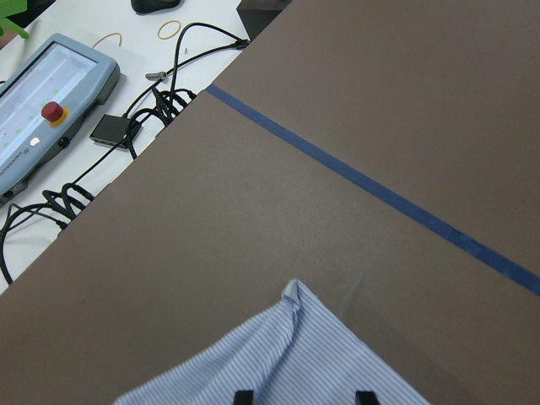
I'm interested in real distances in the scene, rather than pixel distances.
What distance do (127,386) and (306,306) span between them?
5.49 inches

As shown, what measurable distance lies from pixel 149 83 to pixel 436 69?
445mm

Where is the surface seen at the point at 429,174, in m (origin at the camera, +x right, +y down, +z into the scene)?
(0.111, -0.019, 0.274)

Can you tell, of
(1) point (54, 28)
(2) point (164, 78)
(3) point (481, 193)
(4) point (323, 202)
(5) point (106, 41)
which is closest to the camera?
(3) point (481, 193)

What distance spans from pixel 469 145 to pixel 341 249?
0.116 metres

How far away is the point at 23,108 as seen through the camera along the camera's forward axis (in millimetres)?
636

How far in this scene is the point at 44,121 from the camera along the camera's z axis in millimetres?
588

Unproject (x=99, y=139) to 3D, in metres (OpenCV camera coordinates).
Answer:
(-0.247, -0.089, 0.563)

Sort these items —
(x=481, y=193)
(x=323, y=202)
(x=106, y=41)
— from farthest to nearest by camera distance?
(x=106, y=41)
(x=323, y=202)
(x=481, y=193)

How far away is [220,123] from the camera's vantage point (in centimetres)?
36.6

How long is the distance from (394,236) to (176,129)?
231mm

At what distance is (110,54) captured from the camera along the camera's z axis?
0.685 metres

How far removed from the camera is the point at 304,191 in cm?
30.1

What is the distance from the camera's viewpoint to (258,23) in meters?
0.505

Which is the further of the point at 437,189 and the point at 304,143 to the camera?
the point at 304,143

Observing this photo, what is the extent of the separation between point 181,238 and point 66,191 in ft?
0.610

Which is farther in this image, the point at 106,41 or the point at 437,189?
the point at 106,41

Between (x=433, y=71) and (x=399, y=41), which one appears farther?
(x=399, y=41)

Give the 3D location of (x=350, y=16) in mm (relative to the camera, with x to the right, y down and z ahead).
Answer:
(77, -179, 377)

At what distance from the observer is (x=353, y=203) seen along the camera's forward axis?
0.925 feet

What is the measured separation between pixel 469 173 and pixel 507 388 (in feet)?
0.435

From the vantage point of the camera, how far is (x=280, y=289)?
0.884 ft

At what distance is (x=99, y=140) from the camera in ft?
1.857
